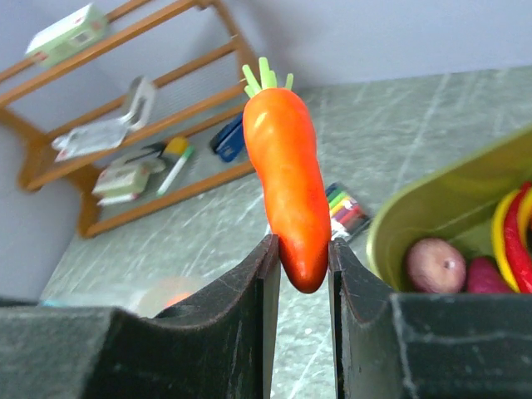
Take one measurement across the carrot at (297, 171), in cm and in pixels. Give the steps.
Real size ~ 2.6 cm
Edge pixels: (261, 182), (318, 165)
Size in the image = sqrt((318 - 261)**2 + (182 - 165)**2) = 59 px
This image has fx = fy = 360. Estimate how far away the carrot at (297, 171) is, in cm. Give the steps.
Depth = focal length * real size / size in the image = 360 * 2.6 / 59 = 15.9 cm
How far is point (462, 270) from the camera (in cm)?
41.5
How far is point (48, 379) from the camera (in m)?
0.03
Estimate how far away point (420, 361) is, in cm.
3.1
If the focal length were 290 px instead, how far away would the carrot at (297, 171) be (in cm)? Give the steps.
Depth = focal length * real size / size in the image = 290 * 2.6 / 59 = 12.8 cm
